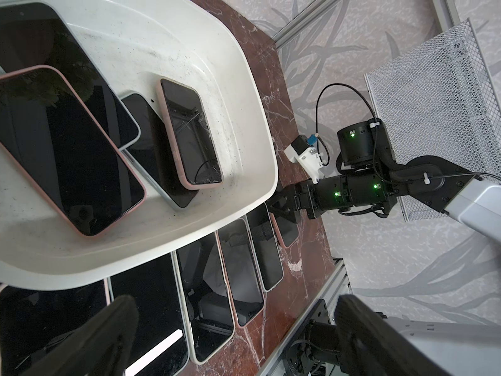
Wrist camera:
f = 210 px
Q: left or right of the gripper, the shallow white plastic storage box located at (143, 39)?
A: Left, as far as I can tell.
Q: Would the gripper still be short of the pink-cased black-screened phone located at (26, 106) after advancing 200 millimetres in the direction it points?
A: Nope
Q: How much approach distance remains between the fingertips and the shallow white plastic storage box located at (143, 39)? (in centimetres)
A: Close to 29.6 centimetres.
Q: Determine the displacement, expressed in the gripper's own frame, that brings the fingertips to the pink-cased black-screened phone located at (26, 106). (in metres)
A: It's 0.182 metres left, 0.064 metres up and 0.132 metres forward in the gripper's frame.
